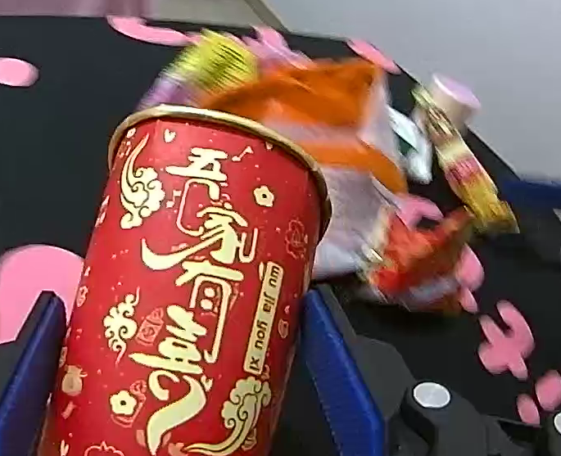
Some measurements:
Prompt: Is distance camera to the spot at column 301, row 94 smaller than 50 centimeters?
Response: yes

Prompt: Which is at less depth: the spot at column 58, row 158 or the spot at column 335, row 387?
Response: the spot at column 335, row 387

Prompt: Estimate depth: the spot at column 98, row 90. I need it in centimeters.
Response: around 35.7 centimeters

